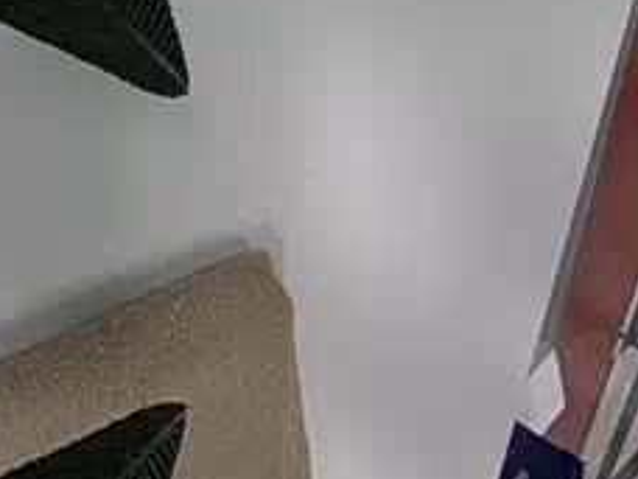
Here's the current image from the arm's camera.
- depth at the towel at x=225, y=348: 34.3 cm
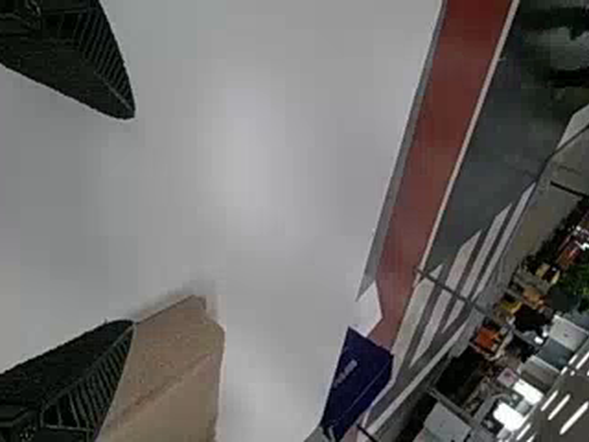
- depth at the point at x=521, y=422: 789.9 cm
